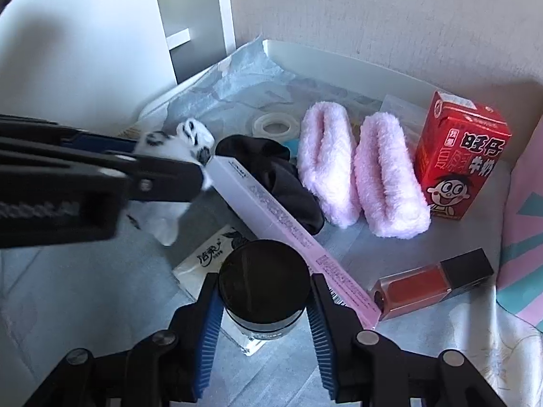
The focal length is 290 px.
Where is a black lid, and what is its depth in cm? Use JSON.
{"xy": [264, 284], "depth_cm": 10.8}
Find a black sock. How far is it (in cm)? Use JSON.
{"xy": [278, 179], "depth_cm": 17.3}
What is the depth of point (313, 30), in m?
0.253
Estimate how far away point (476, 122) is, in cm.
12.5
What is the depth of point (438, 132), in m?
0.141
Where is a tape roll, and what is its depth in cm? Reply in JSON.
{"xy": [276, 127], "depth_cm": 26.6}
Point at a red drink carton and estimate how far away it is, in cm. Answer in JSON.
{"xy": [459, 155], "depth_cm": 14.3}
